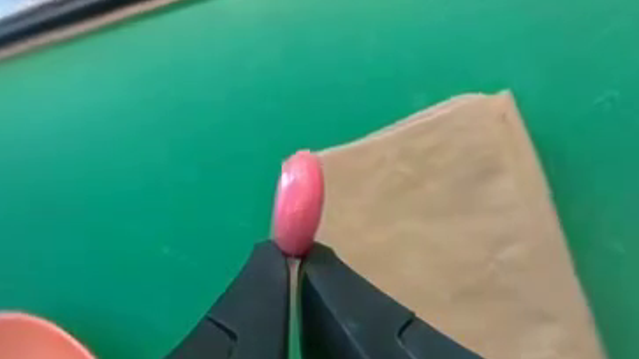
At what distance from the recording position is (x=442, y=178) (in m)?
0.279

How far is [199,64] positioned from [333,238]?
16.1 cm

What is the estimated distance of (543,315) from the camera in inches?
9.94

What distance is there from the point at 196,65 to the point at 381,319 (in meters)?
0.330

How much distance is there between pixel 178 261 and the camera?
342mm

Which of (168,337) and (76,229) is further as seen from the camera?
(76,229)

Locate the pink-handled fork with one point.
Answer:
(300, 205)

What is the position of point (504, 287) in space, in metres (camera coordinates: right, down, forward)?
(0.079, 0.047, 0.261)

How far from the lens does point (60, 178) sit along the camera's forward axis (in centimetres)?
40.2

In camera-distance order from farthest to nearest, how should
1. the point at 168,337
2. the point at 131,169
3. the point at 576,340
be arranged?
the point at 131,169, the point at 168,337, the point at 576,340

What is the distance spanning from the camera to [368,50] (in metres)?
0.332

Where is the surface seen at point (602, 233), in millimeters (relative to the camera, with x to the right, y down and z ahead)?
(121, 23, 262)

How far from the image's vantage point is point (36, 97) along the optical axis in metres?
0.439

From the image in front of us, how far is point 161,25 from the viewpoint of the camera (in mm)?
403

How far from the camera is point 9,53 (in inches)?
18.50

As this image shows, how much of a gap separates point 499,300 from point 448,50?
0.437ft

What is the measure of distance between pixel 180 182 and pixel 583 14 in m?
0.240

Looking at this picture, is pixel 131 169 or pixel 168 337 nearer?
pixel 168 337
